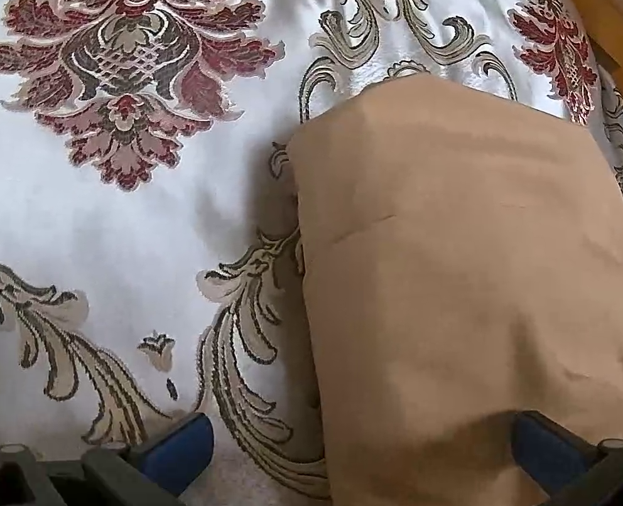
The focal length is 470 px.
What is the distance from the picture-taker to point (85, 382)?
0.146 metres

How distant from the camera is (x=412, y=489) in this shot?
0.134 metres

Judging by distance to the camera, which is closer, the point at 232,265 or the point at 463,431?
the point at 463,431

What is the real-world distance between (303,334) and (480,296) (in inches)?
3.01

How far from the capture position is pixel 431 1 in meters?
0.345

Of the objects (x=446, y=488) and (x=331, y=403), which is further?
(x=331, y=403)

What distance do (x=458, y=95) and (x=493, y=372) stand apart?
131 mm

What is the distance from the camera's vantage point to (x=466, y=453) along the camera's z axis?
0.137 metres

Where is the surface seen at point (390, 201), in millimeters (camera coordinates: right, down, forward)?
(30, -20, 175)

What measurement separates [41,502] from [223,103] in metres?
0.212

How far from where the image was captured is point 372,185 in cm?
17.9

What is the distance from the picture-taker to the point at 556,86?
1.131ft

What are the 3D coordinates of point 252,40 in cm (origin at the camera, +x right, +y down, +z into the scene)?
(-3.7, -12.5, 25.2)

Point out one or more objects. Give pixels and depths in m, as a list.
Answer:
- tan garment (471, 279): 0.164 m
- floral bedspread (106, 152): 0.198 m

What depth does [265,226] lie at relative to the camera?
0.725 feet

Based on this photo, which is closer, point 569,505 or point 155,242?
point 569,505

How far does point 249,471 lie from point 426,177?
0.131 m

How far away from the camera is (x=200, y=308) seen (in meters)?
0.182
